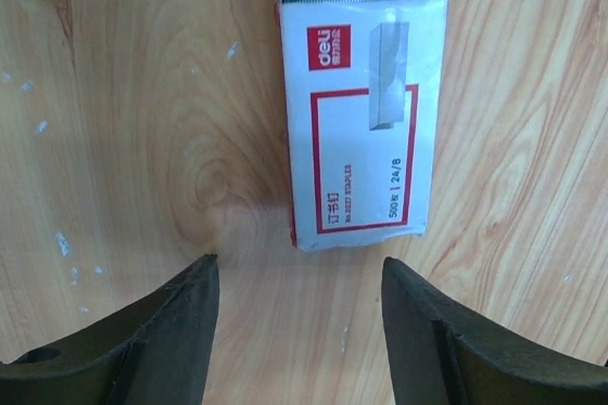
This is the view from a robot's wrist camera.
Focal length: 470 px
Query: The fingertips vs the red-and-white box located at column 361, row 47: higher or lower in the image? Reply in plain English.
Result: In the image, the fingertips appear lower than the red-and-white box located at column 361, row 47.
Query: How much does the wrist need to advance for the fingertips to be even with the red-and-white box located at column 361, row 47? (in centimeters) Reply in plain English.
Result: The forward offset of the red-and-white box from the gripper's fingertips along the gripper's axis is 1.8 cm.
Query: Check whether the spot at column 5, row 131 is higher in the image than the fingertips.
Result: Yes.
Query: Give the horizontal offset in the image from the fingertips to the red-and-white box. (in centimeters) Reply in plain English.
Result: Taken left-right from the claw, the red-and-white box is located 1.5 cm right.
